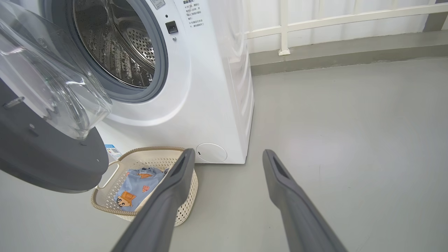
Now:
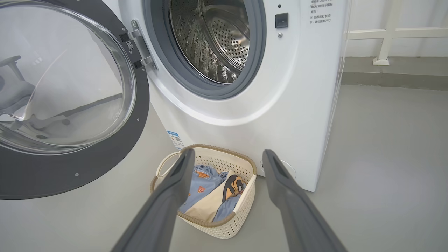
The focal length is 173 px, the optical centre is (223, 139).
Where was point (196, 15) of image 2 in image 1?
[109, 28]
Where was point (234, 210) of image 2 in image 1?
hidden
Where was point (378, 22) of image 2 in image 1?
[276, 19]
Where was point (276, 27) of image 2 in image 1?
[169, 33]
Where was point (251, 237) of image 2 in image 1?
[200, 216]
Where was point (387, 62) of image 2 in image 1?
[289, 52]
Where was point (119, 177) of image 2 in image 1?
[58, 206]
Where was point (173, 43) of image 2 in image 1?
[86, 56]
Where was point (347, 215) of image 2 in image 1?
hidden
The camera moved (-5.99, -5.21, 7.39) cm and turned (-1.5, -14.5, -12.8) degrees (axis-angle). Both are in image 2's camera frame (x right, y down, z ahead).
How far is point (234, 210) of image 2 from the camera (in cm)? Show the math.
Match in image 1: hidden, so can't triangulate
Depth by eye ~ 38.7 cm
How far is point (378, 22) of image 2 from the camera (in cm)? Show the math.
Match in image 1: (276, 19)
Lens distortion: too large to triangulate
Depth by eye ~ 84.5 cm
